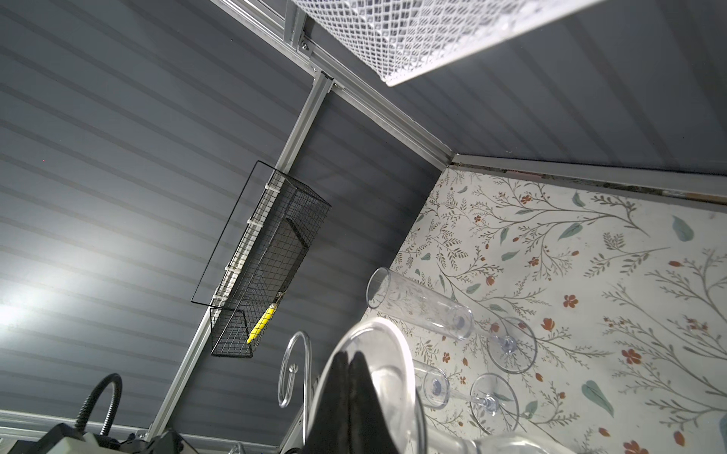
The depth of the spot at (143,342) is 640mm.
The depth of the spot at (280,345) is 750mm.
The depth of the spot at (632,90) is 249mm.
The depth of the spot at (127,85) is 501mm.
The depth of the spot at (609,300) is 302mm.
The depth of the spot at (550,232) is 388mm.
